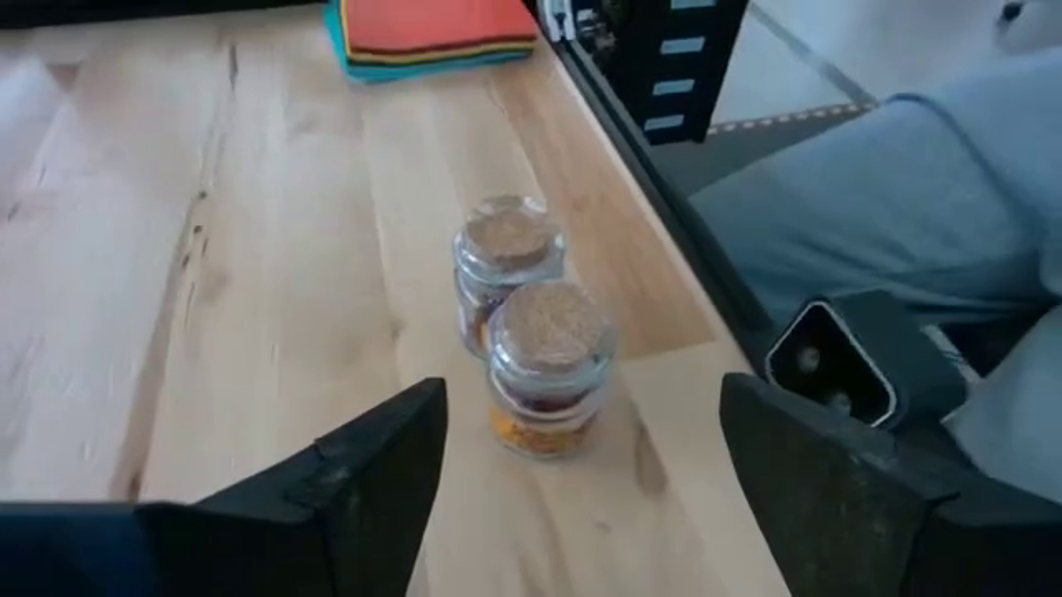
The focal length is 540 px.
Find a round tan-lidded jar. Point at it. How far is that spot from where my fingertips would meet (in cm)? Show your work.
Where the fingertips would meet: at (584, 396), depth ≈ 11.0 cm
Round tan-lidded jar: at (506, 241), depth ≈ 18.2 cm
Forward = object depth − fingertip depth = 18.2 − 11.0 = 7.2 cm
Right of the fingertips ≈ -1.9 cm
Down from the fingertips ≈ -4.0 cm
Distance = √(forward² + right² + down²) = √(7.2² + (-1.9)² + (-4.0)²) = 8.5 cm
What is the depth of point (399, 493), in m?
0.075
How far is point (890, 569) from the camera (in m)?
0.062
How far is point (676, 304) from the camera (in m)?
0.244
